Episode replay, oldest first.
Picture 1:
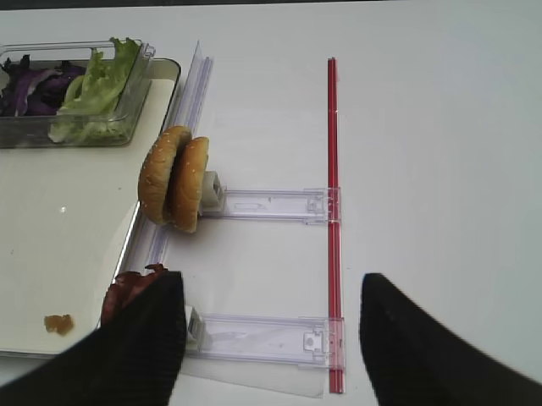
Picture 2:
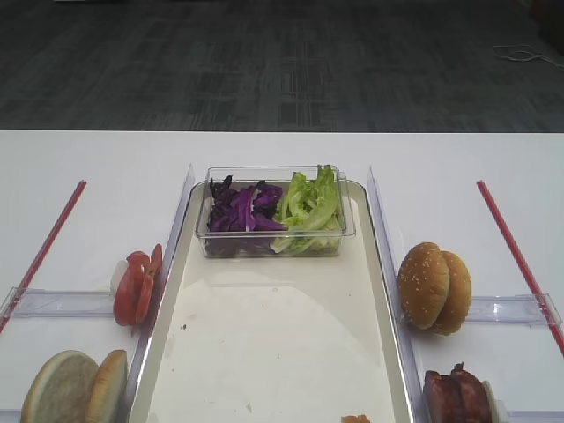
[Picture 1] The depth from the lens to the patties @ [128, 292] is 0.300m.
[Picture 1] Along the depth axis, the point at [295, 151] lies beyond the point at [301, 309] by 0.099m.
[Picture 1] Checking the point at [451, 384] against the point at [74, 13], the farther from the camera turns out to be the point at [74, 13].
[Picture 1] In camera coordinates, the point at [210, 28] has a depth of 0.590m.
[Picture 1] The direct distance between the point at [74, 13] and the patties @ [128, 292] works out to 0.518m.
